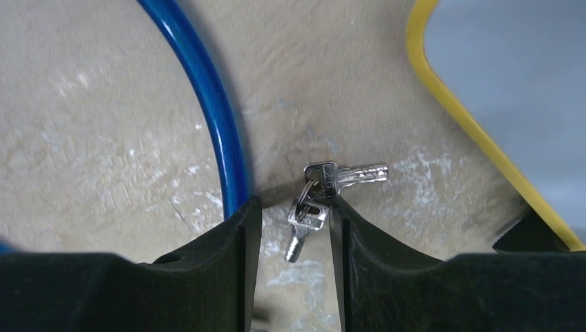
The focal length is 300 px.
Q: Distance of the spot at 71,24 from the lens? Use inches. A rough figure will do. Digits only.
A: 5
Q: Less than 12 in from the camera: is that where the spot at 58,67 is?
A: yes
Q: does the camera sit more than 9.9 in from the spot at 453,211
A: no
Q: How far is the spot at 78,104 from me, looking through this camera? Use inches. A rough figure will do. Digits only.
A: 5
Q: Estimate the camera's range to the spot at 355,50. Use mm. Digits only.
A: 128
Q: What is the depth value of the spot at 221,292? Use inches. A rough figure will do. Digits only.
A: 3
